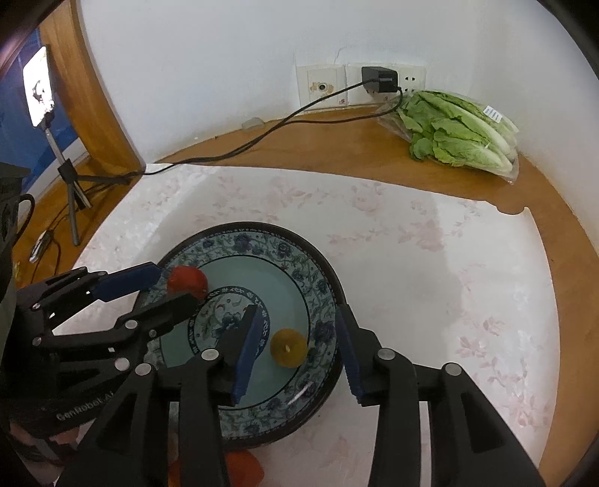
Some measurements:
Query: distance from camera to the spot at pixel (181, 308), in centimetres?
Result: 12.4 centimeters
Query: I want to know how far the spot at pixel (254, 199) is from the camera. (in centimetres)
Result: 24.4 centimeters
Query: Compute the depth of the spot at pixel (415, 238) in camera coordinates. (in centimetres)
Result: 18.6 centimeters
Query: Work out how far the spot at pixel (276, 171) is from the camera's viewpoint. (in centimetres)
Result: 27.3 centimeters
Query: What's the z-distance of the spot at pixel (280, 85) from the camera, in centimetres?
Result: 32.7 centimeters
